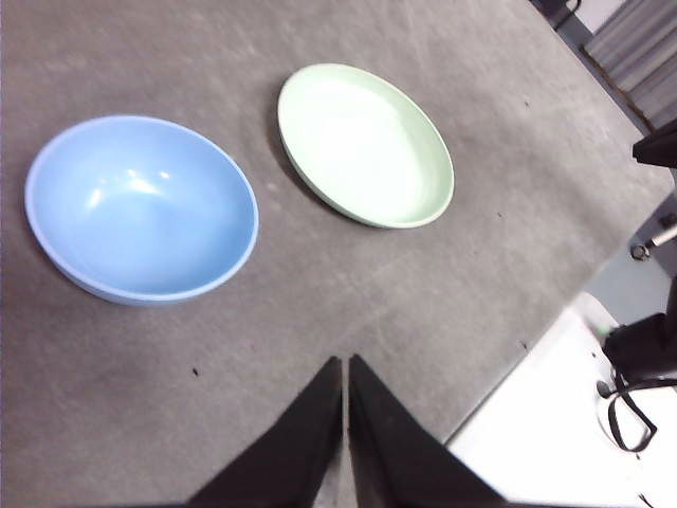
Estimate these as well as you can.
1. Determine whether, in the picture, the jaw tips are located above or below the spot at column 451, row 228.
below
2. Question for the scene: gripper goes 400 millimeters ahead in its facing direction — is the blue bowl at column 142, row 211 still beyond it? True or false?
false
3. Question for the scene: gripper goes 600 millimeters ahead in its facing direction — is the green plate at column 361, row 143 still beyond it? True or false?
false
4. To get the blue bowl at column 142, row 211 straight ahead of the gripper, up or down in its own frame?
down
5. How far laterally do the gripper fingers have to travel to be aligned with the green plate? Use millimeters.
right: 15 millimeters
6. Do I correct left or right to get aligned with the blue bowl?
left
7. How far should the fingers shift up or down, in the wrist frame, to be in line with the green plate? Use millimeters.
up: 4 millimeters
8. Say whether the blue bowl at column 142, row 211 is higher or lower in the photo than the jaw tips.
higher
